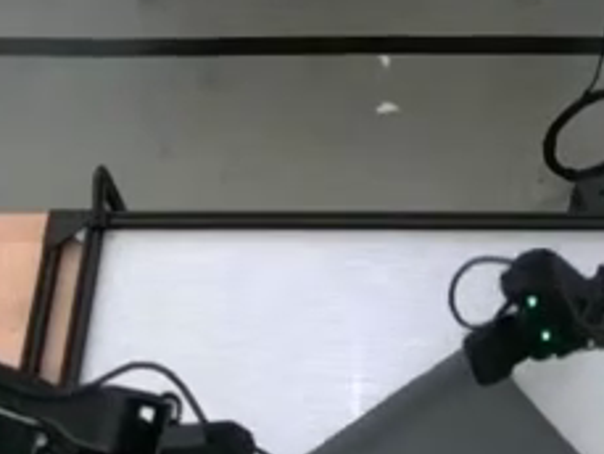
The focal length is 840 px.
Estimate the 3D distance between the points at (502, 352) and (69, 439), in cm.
45.8
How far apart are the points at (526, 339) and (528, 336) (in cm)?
0.7
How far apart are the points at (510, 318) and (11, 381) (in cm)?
53.8
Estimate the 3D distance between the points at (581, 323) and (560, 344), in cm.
8.2
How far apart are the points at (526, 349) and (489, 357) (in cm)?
6.4
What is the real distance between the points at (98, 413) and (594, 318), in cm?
48.5
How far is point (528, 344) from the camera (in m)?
0.955
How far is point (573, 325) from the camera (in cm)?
88.2
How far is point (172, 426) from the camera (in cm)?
82.0
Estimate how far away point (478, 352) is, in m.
0.927
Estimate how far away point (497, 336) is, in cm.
93.5
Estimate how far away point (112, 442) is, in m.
0.781
